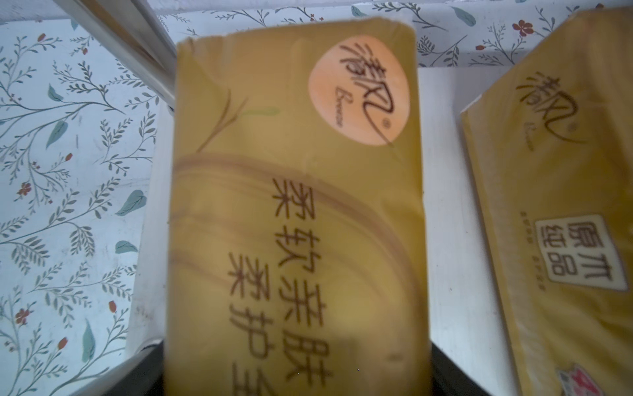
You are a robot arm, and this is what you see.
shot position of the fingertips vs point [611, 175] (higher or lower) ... lower
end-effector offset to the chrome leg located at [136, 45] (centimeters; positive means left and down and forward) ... [+7.9, -10.1, +6.4]
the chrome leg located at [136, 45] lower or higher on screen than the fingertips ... higher
